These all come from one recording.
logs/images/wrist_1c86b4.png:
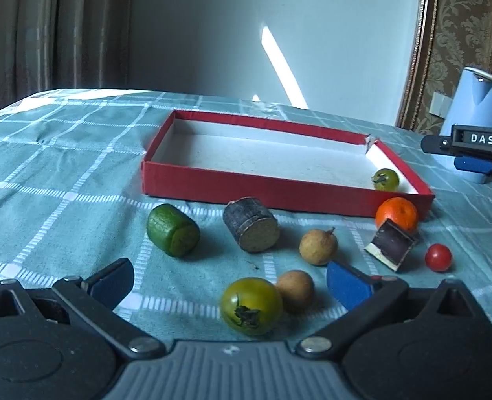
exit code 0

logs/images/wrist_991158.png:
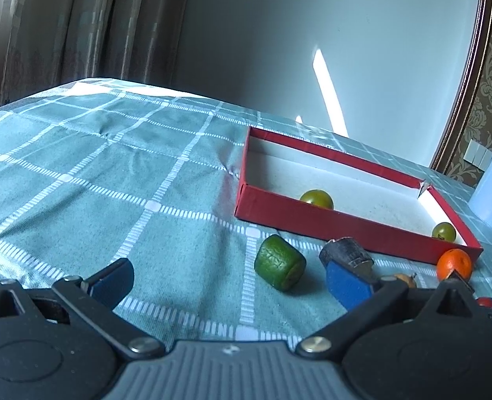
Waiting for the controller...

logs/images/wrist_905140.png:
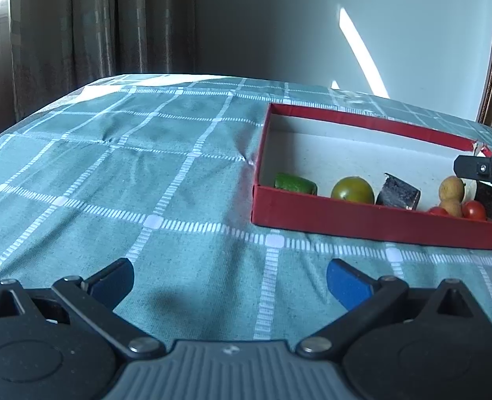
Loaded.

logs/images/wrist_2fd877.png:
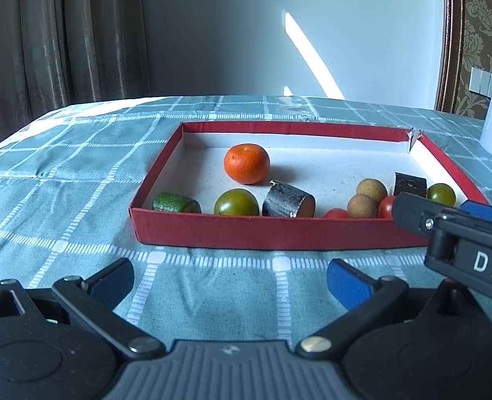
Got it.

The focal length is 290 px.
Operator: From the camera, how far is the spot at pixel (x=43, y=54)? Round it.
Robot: About 63 cm
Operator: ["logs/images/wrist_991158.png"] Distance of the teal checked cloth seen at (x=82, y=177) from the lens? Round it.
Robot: About 24 cm
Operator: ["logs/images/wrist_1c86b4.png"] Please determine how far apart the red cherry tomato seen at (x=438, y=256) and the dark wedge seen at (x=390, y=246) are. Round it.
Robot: About 6 cm
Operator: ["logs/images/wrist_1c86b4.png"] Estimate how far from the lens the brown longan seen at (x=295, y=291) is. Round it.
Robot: About 17 cm
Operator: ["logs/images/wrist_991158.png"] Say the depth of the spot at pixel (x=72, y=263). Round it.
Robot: About 16 cm
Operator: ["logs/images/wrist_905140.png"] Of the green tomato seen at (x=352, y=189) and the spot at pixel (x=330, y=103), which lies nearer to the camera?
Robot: The green tomato seen at (x=352, y=189)
